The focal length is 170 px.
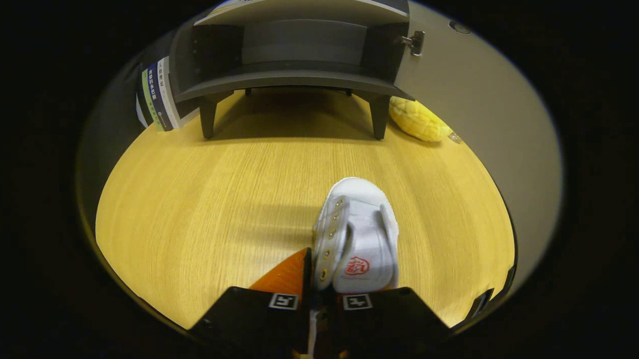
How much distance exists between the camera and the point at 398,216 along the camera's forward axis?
0.556 feet

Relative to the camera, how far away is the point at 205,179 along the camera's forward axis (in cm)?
17.5

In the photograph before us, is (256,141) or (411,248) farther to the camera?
(256,141)

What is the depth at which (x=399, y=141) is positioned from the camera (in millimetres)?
266

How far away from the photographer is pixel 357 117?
29.8 centimetres

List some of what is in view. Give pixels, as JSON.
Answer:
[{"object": "white shoe", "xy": [356, 237]}, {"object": "open shoe cabinet", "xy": [293, 53]}]

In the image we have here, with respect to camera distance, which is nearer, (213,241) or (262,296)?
(262,296)

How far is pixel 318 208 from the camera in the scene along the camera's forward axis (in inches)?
6.60

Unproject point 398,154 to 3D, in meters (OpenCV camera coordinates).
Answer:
(0.125, -0.047, 0.241)

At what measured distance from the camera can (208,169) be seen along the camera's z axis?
0.611 ft

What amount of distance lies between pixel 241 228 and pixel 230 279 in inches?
2.40

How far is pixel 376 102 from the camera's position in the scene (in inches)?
8.38

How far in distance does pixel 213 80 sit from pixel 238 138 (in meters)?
0.126

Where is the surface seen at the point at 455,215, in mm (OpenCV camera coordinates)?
(196, 57, 175)

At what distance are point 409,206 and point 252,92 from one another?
485 millimetres

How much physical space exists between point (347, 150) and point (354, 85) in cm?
10.4

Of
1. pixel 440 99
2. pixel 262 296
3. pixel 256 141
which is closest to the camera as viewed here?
pixel 262 296

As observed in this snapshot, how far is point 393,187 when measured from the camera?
0.196 metres
